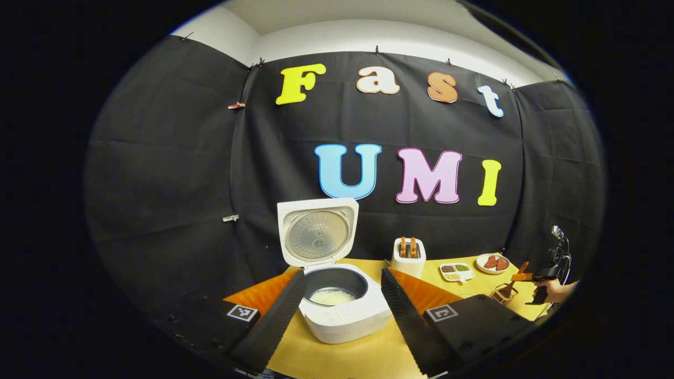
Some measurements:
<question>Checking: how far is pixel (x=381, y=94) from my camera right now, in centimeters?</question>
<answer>About 79.7 centimeters.</answer>
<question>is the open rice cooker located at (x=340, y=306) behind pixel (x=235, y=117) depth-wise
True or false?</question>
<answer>False.</answer>
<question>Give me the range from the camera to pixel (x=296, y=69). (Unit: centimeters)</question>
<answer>About 82.5 centimeters.</answer>
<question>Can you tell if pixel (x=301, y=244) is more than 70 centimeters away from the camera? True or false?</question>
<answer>False.</answer>
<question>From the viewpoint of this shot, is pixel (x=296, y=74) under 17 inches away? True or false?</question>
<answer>False.</answer>
